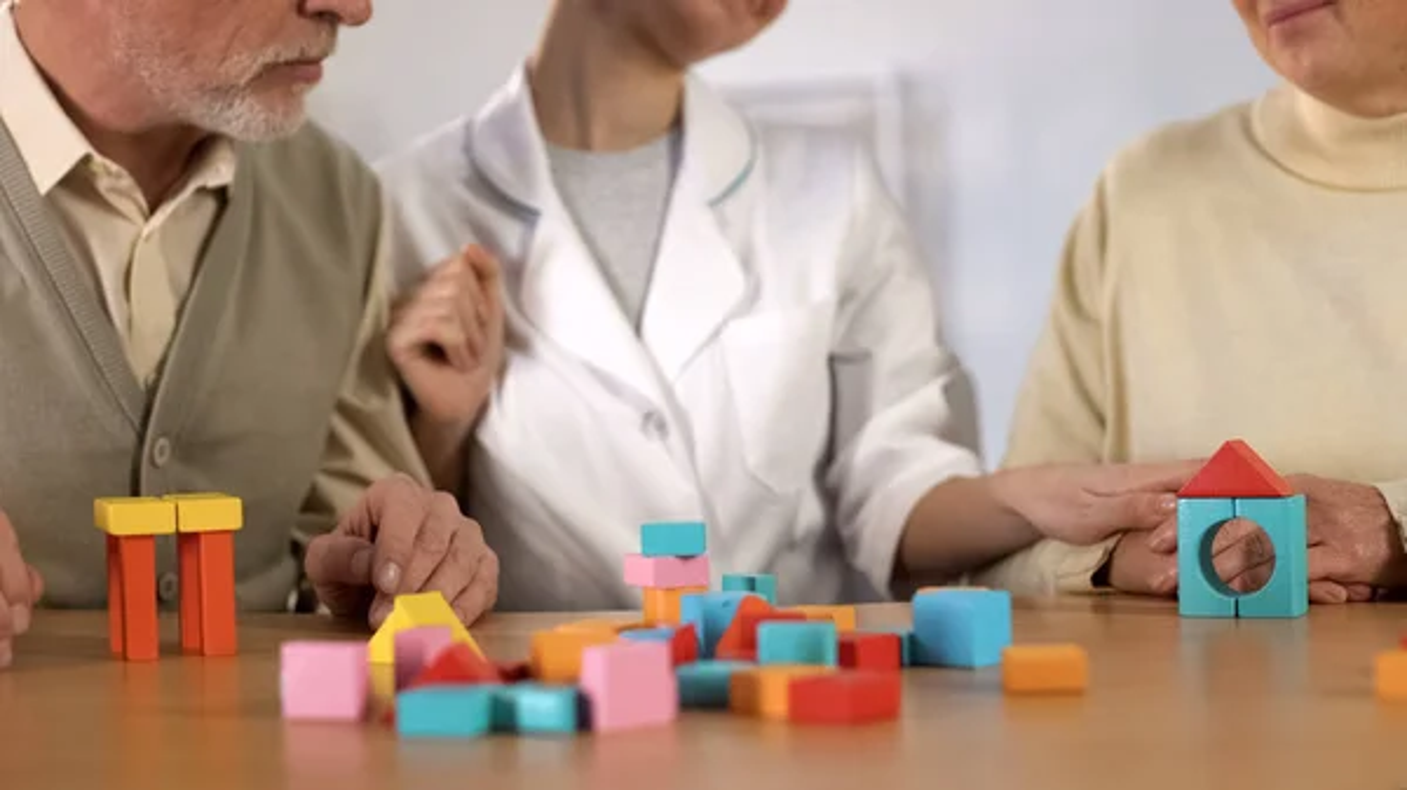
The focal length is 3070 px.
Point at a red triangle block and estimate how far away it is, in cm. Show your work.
Position in the image: (1236, 477)
Edges: (1183, 486), (1281, 477)
Size in pixels = √((1281 − 1183)² + (486 − 477)²) = 98 px
Actual size ≈ 5.9 cm
Depth = focal length × actual size / size in pixels = 3070 × 5.9 / 98 = 184.8 cm
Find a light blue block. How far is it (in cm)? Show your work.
Position in the image: (1199, 559)
Edges: (1199, 500), (1204, 615)
Size in pixels = √((1204 − 1199)² + (615 − 500)²) = 115 px
Actual size ≈ 6.9 cm
Depth = focal length × actual size / size in pixels = 3070 × 6.9 / 115 = 184.2 cm
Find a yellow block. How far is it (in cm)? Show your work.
Position in the image: (416, 620)
Edges: (366, 645), (453, 613)
Size in pixels = √((453 − 366)² + (645 − 613)²) = 93 px
Actual size ≈ 5.0 cm
Depth = focal length × actual size / size in pixels = 3070 × 5.0 / 93 = 165.1 cm
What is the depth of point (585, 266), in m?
2.34
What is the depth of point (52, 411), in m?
2.08
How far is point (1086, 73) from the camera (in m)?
2.51
